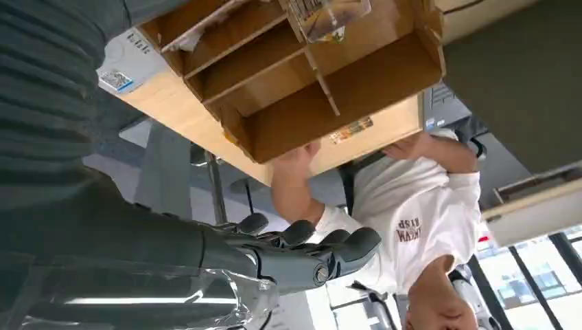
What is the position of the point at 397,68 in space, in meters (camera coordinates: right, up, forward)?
(0.097, 0.091, 0.272)

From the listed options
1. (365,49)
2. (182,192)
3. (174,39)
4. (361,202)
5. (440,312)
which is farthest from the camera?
(182,192)

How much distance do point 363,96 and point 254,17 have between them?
0.385 feet

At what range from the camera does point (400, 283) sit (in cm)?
84.3

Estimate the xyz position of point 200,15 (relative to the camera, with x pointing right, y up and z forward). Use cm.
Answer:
(-6.8, 11.2, 21.8)

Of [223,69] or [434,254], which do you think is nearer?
[223,69]

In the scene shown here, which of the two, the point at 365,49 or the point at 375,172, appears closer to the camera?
the point at 365,49

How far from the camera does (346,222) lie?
821 millimetres

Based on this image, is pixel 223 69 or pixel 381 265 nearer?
pixel 223 69

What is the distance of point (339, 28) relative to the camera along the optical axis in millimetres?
266

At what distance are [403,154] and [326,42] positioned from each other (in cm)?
56.9

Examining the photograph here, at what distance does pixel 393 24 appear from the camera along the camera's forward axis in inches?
10.67

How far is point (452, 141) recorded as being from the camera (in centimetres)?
87.1

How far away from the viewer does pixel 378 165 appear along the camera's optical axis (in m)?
0.91

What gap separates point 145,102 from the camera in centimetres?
37.5

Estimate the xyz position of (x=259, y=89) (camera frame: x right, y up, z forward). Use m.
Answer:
(-0.033, 0.079, 0.302)

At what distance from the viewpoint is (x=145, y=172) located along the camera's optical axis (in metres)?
1.38

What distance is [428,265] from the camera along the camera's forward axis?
84.7cm

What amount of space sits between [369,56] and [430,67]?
0.190 feet

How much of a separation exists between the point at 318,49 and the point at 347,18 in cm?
3.7

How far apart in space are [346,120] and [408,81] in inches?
2.52

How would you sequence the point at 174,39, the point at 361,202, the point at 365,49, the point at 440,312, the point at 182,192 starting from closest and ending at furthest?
the point at 174,39, the point at 365,49, the point at 440,312, the point at 361,202, the point at 182,192

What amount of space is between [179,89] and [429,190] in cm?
76.9
